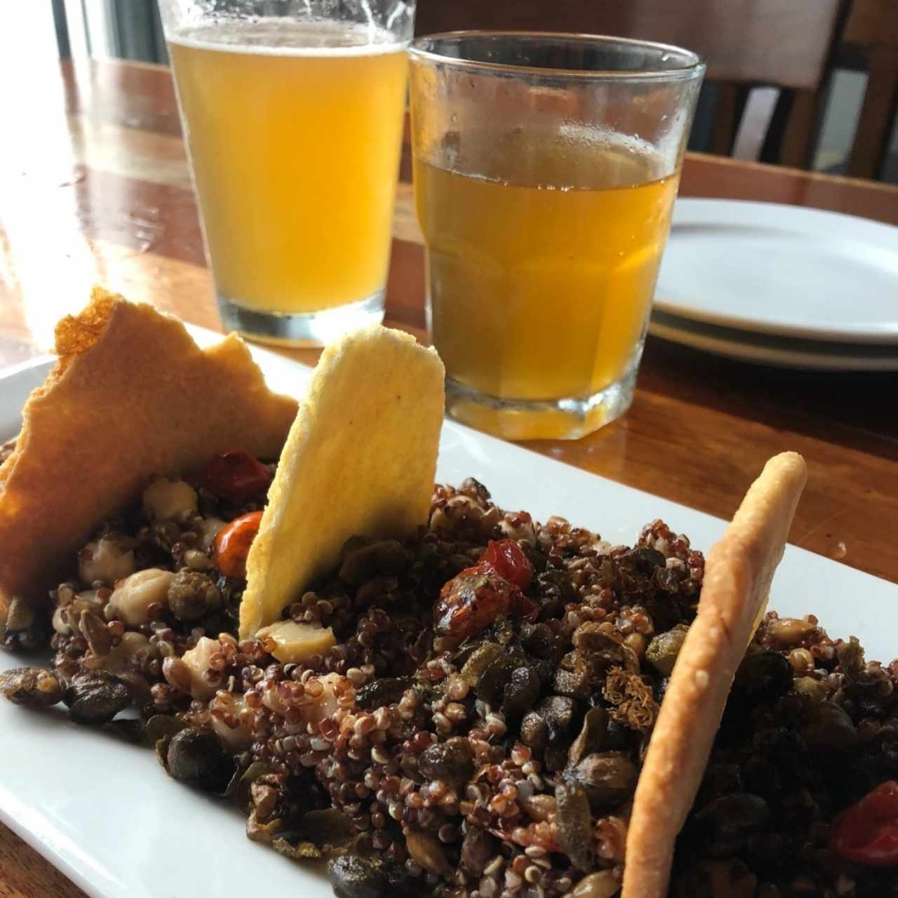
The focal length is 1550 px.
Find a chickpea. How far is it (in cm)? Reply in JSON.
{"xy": [140, 595], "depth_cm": 35.5}
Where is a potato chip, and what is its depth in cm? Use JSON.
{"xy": [348, 465], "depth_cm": 35.7}
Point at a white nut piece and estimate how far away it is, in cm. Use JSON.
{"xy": [297, 640], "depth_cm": 33.6}
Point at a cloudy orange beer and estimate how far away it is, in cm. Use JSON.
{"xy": [295, 156], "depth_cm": 48.3}
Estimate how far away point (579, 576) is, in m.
0.350
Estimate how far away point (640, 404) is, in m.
0.487
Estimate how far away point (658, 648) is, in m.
0.322
